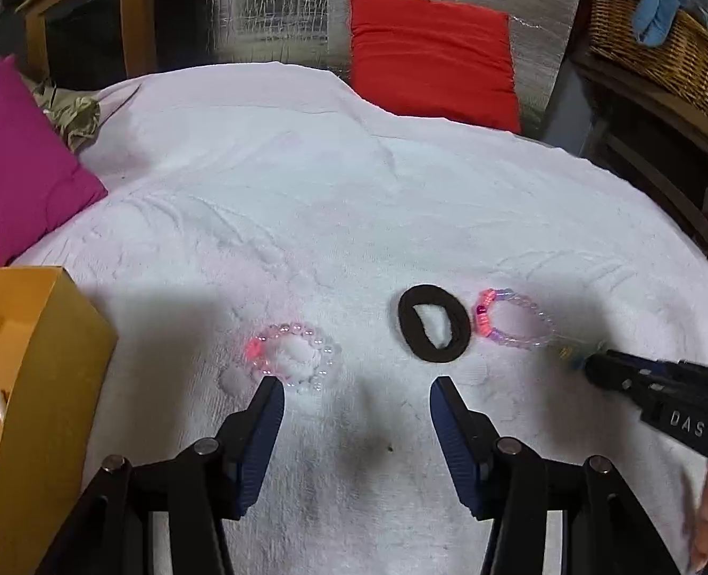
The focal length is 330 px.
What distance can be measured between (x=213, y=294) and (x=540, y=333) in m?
0.214

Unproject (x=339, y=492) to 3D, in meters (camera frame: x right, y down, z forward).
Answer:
(-0.007, 0.093, 0.128)

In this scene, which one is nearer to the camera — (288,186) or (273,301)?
(273,301)

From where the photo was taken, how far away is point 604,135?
0.772 metres

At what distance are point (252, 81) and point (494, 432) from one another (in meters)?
0.510

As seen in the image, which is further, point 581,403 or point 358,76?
point 358,76

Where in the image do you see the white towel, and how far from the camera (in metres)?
(355, 190), 0.292 metres

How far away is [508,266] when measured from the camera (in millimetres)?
231

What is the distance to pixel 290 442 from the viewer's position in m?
0.142

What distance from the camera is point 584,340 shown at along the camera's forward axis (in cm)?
18.7

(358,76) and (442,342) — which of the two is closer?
(442,342)

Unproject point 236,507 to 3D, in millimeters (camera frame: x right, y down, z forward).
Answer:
(-29, 53, 63)

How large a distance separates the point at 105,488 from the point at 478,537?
0.151 meters

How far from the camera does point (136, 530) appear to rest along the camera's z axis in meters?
0.046

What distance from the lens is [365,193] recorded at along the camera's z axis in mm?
290

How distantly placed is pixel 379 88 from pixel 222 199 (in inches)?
18.51

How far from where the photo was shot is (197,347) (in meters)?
0.169

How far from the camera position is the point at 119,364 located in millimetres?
153
